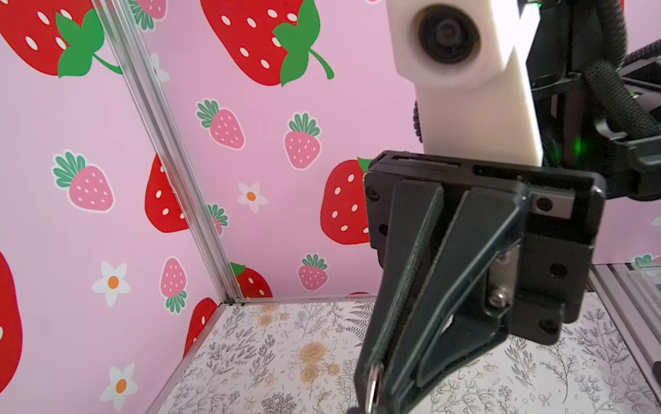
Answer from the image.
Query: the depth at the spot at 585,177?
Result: Its depth is about 13.1 centimeters.
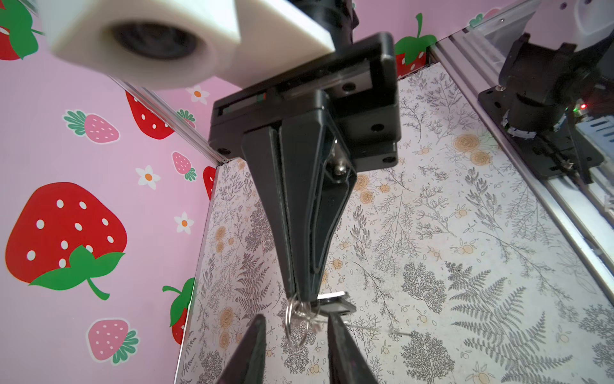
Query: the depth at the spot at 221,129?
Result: Its depth is about 11.8 centimeters.
